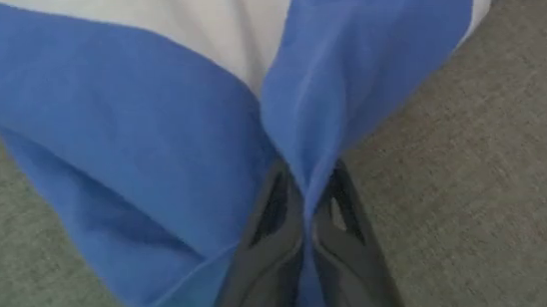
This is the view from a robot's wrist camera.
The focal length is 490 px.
Measured from the camera, the surface at x=237, y=12 is fourteen centimetres away.
A straight line from the surface at x=24, y=258 to the surface at x=454, y=296 would be eleven centimetres long.
The distance from the surface at x=512, y=292 to the surface at x=414, y=142 is five centimetres.
Looking through the camera, the surface at x=531, y=283 is about fourteen centimetres away.
In this image, the depth of the surface at x=454, y=296 is roughly thirteen centimetres.
